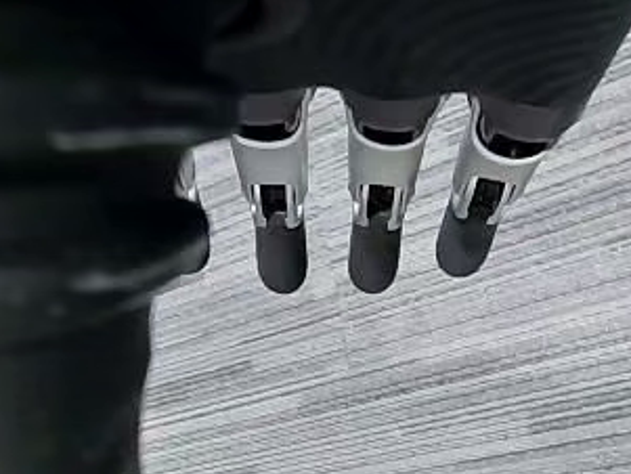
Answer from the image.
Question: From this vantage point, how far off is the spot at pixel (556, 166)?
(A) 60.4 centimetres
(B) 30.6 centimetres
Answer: (A)

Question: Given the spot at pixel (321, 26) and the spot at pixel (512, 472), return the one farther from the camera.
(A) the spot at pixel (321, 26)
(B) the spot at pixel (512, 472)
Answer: (B)

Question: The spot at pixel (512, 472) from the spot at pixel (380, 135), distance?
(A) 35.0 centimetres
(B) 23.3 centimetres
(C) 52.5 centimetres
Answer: (C)

